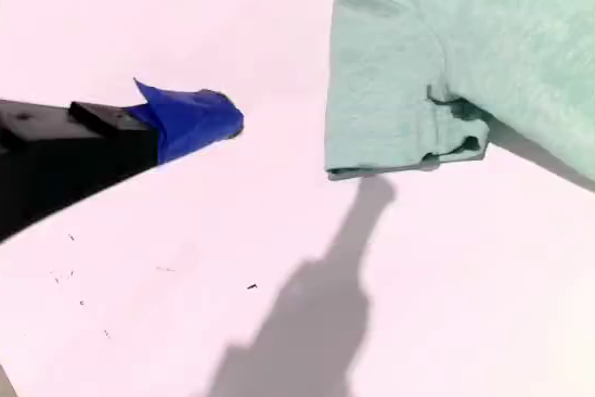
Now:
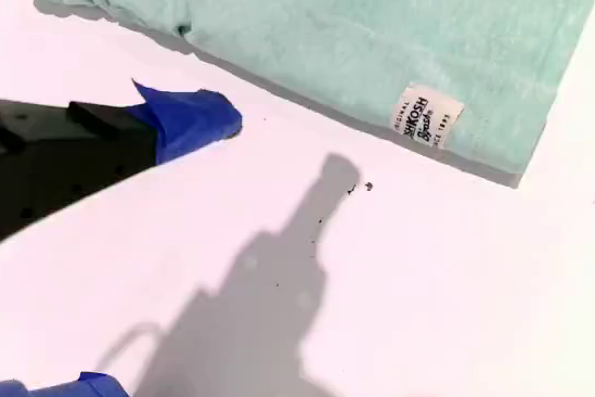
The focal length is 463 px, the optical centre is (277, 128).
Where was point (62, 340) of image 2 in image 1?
out of view
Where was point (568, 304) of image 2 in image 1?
out of view
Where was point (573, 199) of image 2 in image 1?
out of view
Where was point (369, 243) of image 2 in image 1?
out of view
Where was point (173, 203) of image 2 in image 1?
[457, 329]
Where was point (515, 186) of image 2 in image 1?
out of view
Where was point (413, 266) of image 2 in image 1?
out of view
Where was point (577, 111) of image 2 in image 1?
out of view
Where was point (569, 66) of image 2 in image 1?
out of view
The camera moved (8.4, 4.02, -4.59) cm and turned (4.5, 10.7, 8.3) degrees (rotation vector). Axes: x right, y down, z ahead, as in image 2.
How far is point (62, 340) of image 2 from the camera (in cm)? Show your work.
Match in image 1: out of view, so can't triangulate
Estimated depth ~ 21.2 cm
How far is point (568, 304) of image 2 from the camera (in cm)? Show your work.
Match in image 1: out of view, so can't triangulate
Estimated depth ~ 13.6 cm
